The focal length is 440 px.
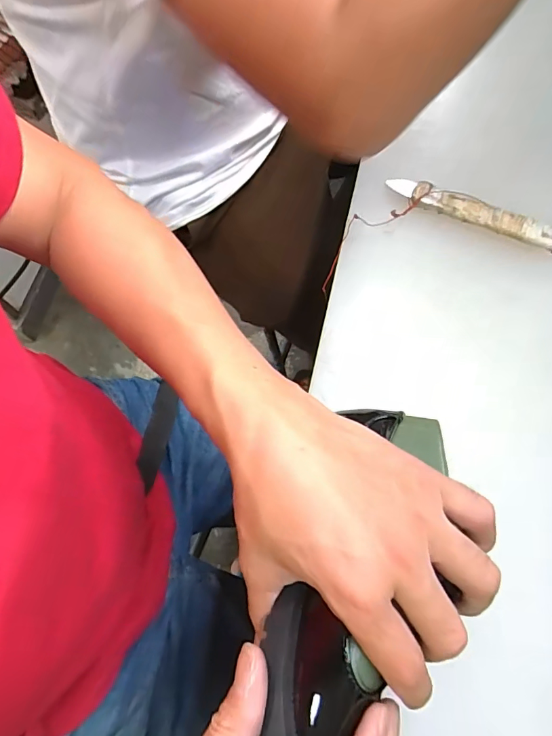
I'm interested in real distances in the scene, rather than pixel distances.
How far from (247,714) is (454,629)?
0.340 ft

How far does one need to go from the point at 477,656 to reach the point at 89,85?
622 mm

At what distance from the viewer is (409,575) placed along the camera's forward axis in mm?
202

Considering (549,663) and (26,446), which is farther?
(549,663)

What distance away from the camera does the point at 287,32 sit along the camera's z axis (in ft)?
0.914

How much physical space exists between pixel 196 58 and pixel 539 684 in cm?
62.6

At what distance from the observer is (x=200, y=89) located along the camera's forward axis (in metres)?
0.488

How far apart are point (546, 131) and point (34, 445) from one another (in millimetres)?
508

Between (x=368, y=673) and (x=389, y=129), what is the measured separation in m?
0.345

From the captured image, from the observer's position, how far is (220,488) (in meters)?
0.505

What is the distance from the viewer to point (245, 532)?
0.228 metres

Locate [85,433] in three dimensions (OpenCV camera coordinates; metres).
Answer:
(-0.142, 0.049, 0.332)

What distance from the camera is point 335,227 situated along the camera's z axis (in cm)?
62.3

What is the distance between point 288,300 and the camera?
1.991 feet

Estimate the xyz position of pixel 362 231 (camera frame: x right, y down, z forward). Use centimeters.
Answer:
(8.2, -12.9, 41.3)

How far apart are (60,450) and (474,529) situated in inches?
10.00

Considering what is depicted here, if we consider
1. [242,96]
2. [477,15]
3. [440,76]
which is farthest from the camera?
[242,96]

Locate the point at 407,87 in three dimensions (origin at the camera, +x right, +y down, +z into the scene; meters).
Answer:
(0.091, -0.195, 0.304)

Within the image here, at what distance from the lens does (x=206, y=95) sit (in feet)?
1.622

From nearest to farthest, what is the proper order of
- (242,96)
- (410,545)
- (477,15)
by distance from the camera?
(410,545) → (477,15) → (242,96)

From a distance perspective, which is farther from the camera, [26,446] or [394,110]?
[394,110]

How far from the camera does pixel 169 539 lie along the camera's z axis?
450mm

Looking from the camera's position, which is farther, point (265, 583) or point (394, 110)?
point (394, 110)
